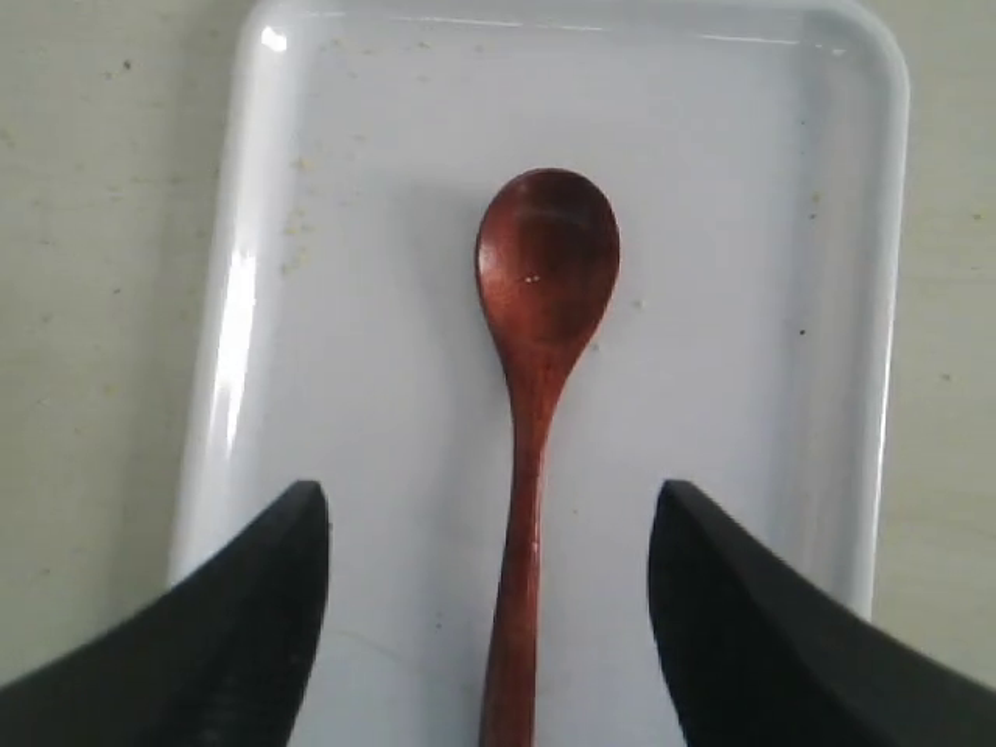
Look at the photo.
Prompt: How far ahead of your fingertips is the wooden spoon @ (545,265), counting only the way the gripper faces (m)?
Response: It's 0.113 m.

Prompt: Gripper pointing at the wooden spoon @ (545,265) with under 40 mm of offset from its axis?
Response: yes

